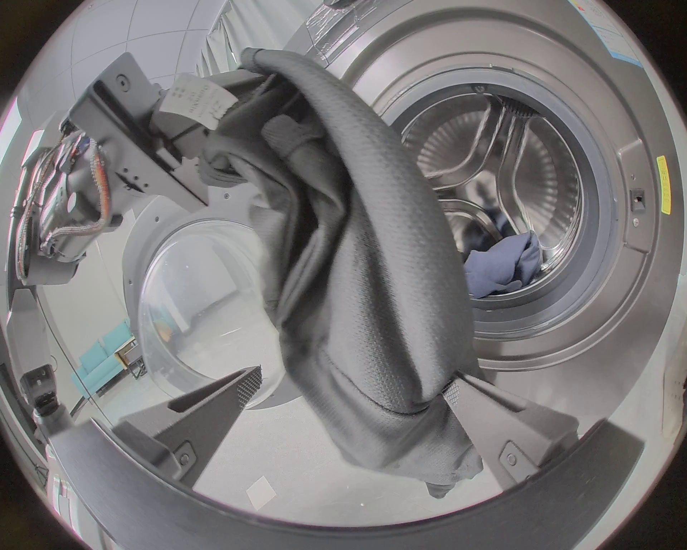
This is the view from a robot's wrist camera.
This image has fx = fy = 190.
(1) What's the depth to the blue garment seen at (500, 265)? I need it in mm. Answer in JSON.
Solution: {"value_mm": 266}
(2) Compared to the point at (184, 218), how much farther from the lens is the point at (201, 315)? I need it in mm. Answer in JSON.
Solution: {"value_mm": 40}
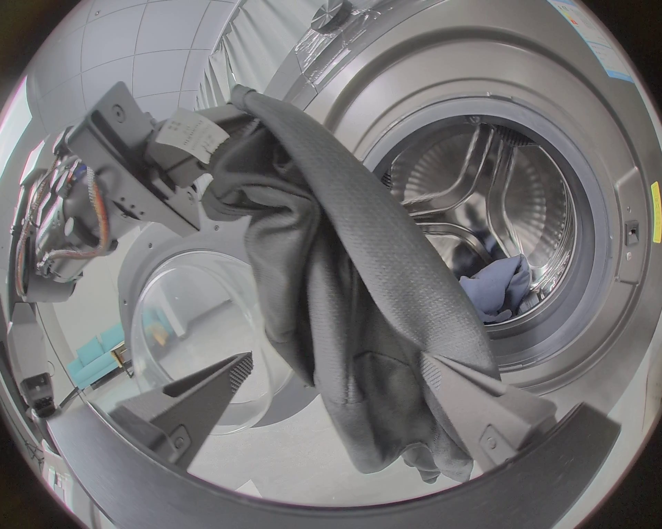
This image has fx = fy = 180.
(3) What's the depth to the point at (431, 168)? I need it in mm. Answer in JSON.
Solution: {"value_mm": 368}
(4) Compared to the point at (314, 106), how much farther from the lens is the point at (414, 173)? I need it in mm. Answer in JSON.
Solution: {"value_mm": 218}
